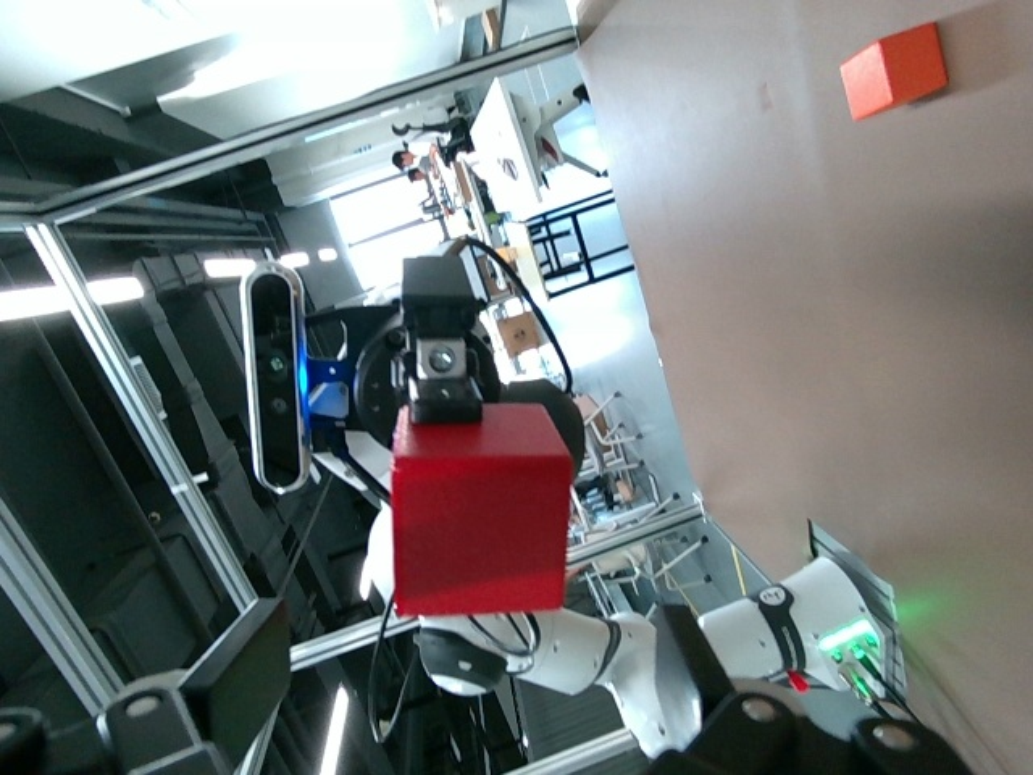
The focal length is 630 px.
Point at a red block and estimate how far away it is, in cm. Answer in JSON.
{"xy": [901, 68], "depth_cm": 48.5}
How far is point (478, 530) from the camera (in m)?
0.198
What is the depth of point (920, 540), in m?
0.729
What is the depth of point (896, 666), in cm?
88.8
